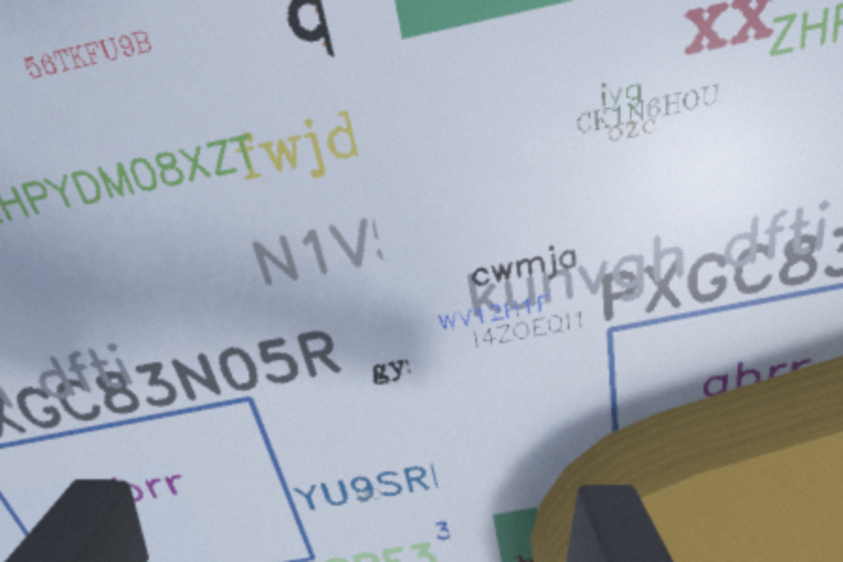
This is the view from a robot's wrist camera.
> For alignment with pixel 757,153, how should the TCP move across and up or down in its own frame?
right 8.4 centimetres / up 5.3 centimetres
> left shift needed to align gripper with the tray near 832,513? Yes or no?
no
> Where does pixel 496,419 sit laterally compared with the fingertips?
right 3.1 centimetres
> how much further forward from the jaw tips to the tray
roughly 5.4 centimetres
